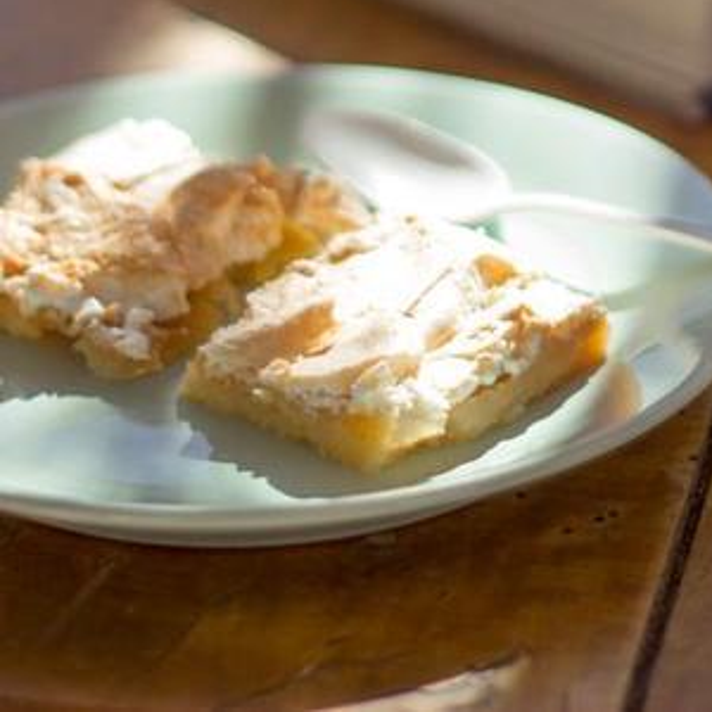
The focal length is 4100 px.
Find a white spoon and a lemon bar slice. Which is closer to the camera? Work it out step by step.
White spoon: at (490, 191), depth ≈ 94.1 cm
Lemon bar slice: at (397, 342), depth ≈ 84.7 cm
Comparison: 84.7 < 94.1
Closer: lemon bar slice
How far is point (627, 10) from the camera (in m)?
1.042
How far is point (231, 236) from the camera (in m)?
0.898
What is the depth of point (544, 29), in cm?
106.8
